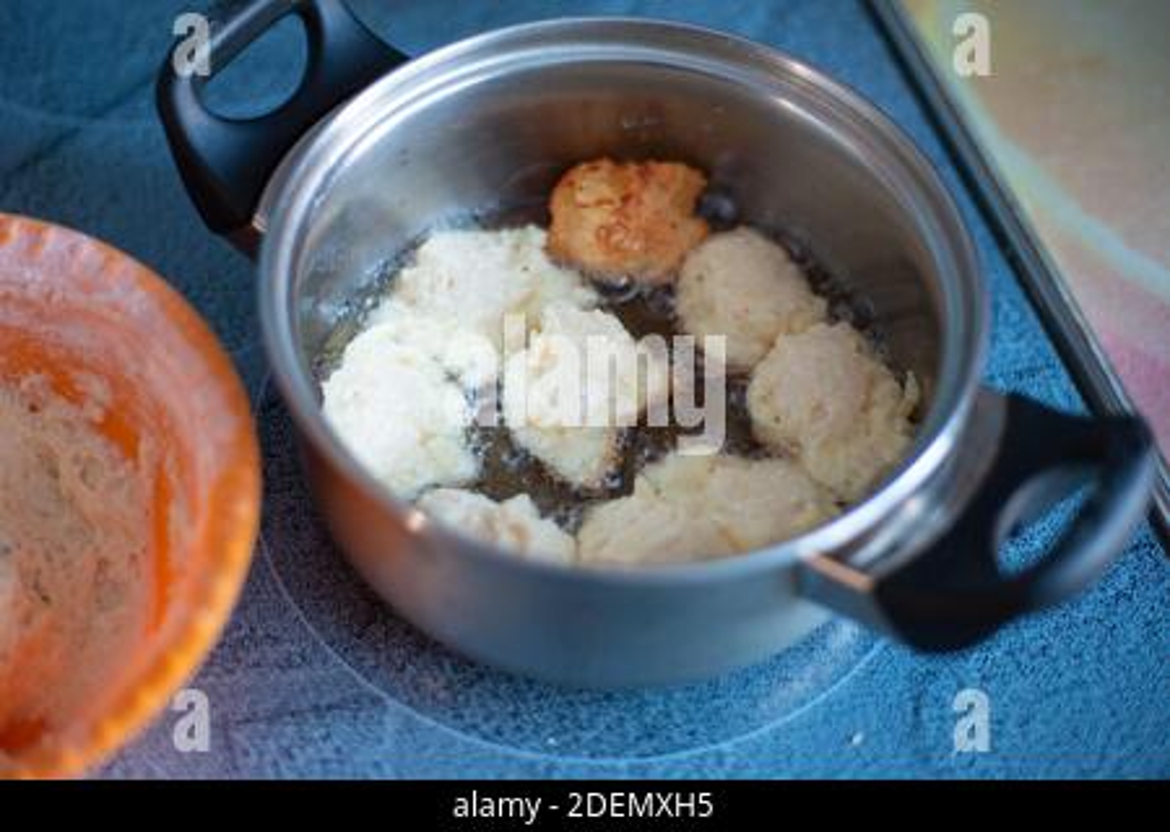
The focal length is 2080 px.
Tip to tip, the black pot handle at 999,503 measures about 0.085 m.
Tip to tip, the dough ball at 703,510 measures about 0.072 m.
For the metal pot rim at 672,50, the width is 0.206 m.
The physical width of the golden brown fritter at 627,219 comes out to 0.047 m.
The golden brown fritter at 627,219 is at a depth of 0.651 m.
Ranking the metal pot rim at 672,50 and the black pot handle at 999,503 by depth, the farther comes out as the metal pot rim.
